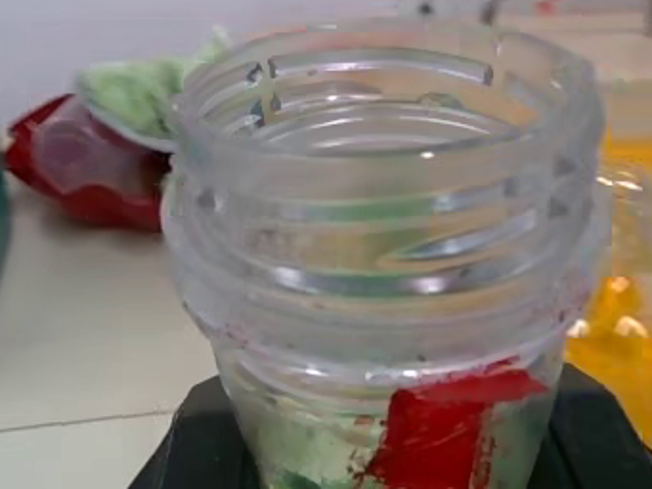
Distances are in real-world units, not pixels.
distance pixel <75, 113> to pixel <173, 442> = 0.448 metres
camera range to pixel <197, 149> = 0.064 metres
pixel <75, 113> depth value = 0.482 metres
